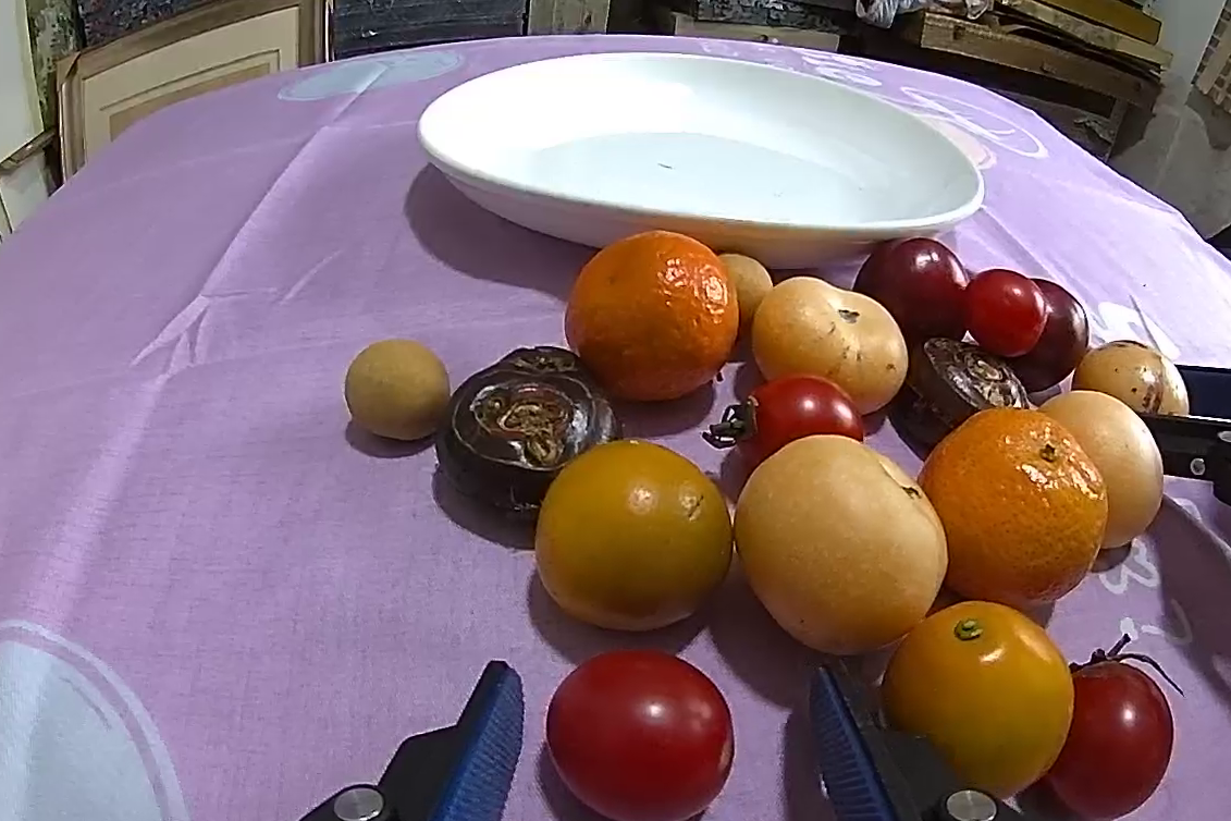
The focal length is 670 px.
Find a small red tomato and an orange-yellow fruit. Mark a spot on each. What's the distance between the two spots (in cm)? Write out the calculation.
Small red tomato: pixel (638, 736), depth ~ 9.6 cm
Orange-yellow fruit: pixel (976, 698), depth ~ 9.7 cm
Gap across the image ~ 5.4 cm
Depth gap = 9.7 - 9.6 = 0.1 cm
Total distance = sqrt(gap across the image**2 + depth gap**2) = sqrt(5.4**2 + 0.1**2) = 5.4 cm
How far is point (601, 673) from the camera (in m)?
0.105
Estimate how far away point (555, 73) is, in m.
0.319
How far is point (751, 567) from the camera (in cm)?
12.5
